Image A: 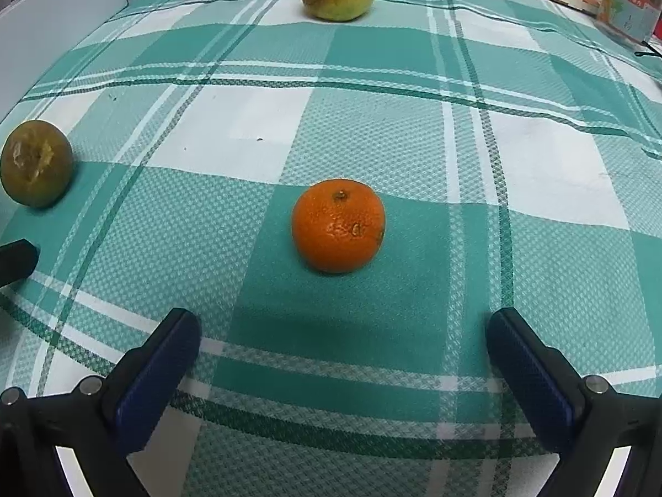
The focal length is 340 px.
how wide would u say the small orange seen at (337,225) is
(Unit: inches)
1.2
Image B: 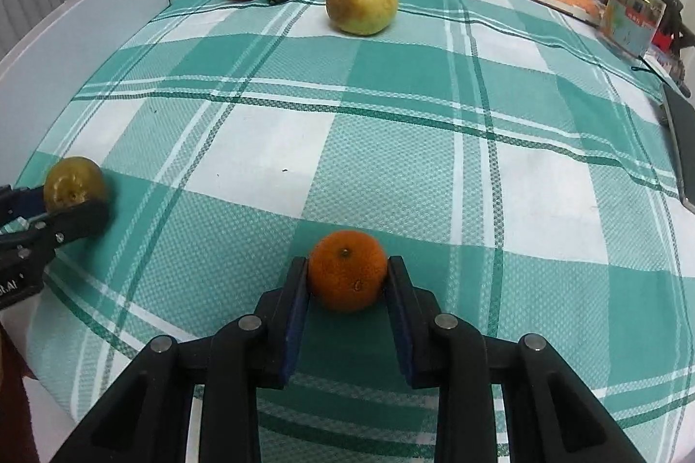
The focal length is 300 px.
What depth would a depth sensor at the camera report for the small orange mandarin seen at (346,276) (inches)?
4.0
